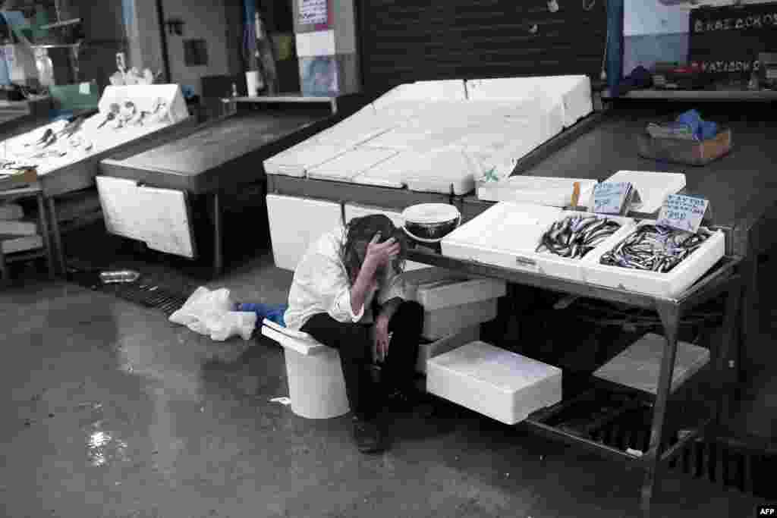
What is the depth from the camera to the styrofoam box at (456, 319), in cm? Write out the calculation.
Opposite edges: (423, 325), (496, 315)
Real span parallel to the image plane ≈ 30.0 cm
Span in pixels = √((496 − 423)² + (325 − 315)²) = 74 px
Focal length ≈ 710 px
Depth = focal length × real span ÷ span in pixels = 710 × 30.0 ÷ 74 = 287.8 cm
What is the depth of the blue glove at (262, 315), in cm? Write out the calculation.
Opposite edges: (236, 309), (284, 315)
Real span parallel to the image plane ≈ 26.5 cm
Span in pixels = √((284 − 236)² + (315 − 309)²) = 48 px
Depth = focal length × real span ÷ span in pixels = 710 × 26.5 ÷ 48 = 392.0 cm
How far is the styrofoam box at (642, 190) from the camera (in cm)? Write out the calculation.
Opposite edges: (604, 180), (686, 184)
Real span parallel to the image plane ≈ 30.7 cm
Span in pixels = √((686 − 604)² + (184 − 180)²) = 82 px
Depth = focal length × real span ÷ span in pixels = 710 × 30.7 ÷ 82 = 265.8 cm
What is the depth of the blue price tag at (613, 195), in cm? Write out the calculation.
Opposite edges: (592, 197), (628, 197)
Real span parallel to the image plane ≈ 12.9 cm
Span in pixels = 628 − 592 = 36 px
Depth = focal length × real span ÷ span in pixels = 710 × 12.9 ÷ 36 = 254.4 cm
